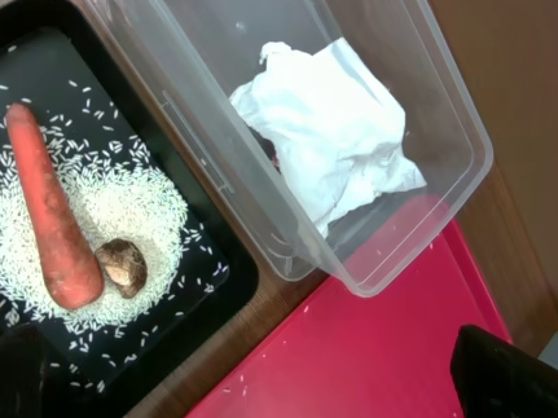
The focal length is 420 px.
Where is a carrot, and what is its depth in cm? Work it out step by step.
Location: (71, 268)
Edges: (15, 103), (83, 306)
Size in pixels = sqrt((83 - 15)**2 + (306 - 103)**2) = 214 px
True size ~ 14.6 cm
Depth = focal length * true size / size in pixels = 420 * 14.6 / 214 = 28.7 cm
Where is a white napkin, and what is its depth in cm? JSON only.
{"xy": [316, 104], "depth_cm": 34.9}
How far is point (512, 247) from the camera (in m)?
0.550
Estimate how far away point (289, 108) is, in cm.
34.0
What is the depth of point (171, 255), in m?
0.350
